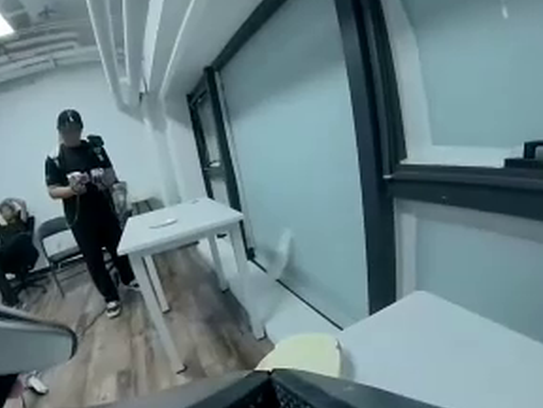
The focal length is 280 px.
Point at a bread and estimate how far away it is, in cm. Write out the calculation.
Location: (302, 352)
Edge pixels: (271, 350), (341, 355)
Apparent size = √((341 − 271)² + (355 − 350)²) = 70 px
Real size ≈ 10.5 cm
Depth = focal length × real size / apparent size = 280 × 10.5 / 70 = 42.0 cm
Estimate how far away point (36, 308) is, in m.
2.437
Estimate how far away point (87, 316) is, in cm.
218.7
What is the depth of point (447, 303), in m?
0.461
